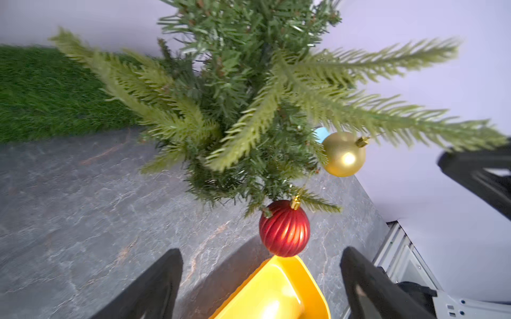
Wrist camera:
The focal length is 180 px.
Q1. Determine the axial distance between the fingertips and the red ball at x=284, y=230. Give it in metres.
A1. 0.064 metres

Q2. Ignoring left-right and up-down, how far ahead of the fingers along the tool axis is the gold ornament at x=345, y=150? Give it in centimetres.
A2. 13.8 centimetres

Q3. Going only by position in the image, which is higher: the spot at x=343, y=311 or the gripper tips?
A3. the gripper tips

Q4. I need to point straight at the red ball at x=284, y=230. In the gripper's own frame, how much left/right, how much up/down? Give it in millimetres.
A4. right: 26 millimetres, then down: 51 millimetres

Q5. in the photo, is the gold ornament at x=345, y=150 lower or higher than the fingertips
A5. higher

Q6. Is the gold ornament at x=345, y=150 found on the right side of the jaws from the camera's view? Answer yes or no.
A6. yes

